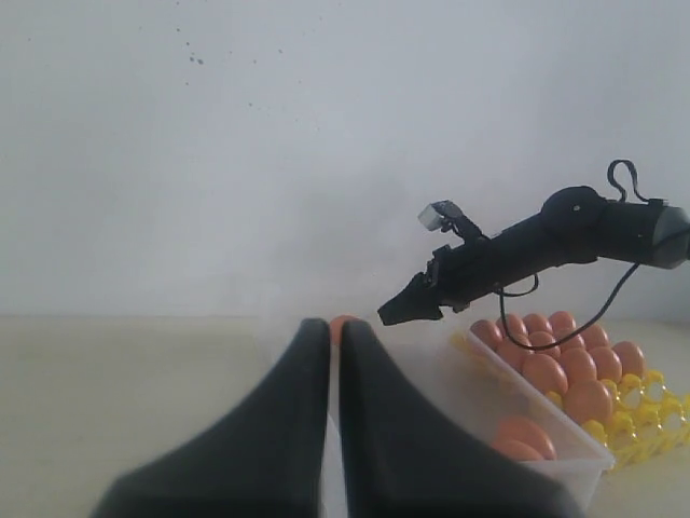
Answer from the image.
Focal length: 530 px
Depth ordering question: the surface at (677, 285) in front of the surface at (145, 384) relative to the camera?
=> No
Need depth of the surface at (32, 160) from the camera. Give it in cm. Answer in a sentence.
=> The picture puts the surface at (32, 160) at a depth of 56.5 cm.
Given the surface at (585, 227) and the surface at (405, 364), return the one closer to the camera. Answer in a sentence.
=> Between the surface at (585, 227) and the surface at (405, 364), the one that comes first in depth is the surface at (585, 227).
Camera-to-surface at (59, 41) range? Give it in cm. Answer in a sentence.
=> The camera is separated from the surface at (59, 41) by 53.7 cm.
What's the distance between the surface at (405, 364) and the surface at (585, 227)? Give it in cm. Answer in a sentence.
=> The surface at (405, 364) and the surface at (585, 227) sit about 25.4 cm from each other.
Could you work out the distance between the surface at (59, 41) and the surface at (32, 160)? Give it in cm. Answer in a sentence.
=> The estimated distance from the surface at (32, 160) to the surface at (59, 41) is 12.6 cm.
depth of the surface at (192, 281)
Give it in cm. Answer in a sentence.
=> The estimated depth of the surface at (192, 281) from the camera is 65.6 cm.
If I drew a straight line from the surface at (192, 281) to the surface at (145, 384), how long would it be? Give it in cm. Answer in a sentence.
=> The surface at (192, 281) and the surface at (145, 384) are 15.7 cm apart.
